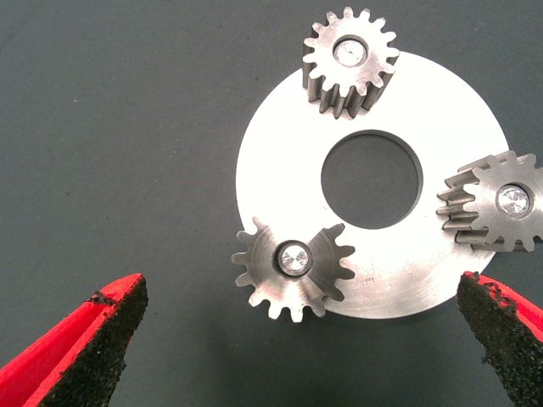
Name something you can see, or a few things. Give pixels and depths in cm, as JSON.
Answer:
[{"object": "disc", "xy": [408, 263], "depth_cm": 16.0}, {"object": "larger gear", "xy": [293, 272], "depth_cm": 13.4}]

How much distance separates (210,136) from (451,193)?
4.89 inches

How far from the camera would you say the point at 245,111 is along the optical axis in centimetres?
17.9

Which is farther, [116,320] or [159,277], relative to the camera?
[159,277]

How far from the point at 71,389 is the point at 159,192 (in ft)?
0.39

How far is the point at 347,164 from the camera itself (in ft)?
0.57

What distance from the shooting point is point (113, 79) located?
182 mm

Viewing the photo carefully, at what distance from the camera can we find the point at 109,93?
7.10 inches

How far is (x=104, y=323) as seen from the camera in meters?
0.07

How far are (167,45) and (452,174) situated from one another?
0.17m

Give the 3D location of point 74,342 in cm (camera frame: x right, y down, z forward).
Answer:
(-4.4, 3.1, 6.9)

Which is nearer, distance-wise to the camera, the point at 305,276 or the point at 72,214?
the point at 305,276

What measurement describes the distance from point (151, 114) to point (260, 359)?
0.14 meters

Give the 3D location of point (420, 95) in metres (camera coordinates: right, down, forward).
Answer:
(0.075, -0.054, 0.167)

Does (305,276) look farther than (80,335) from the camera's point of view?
Yes

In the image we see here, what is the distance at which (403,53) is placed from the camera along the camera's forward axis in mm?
170

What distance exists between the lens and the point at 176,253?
16.9 cm

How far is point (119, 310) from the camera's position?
80 millimetres
